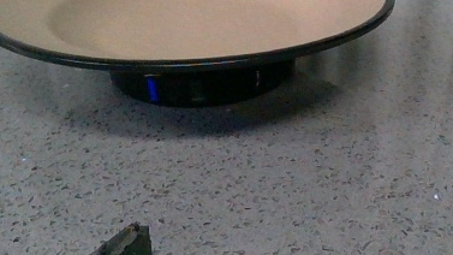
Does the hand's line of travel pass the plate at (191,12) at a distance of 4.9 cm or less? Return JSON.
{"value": false}

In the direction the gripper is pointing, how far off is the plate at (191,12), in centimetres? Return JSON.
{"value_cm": 25.2}

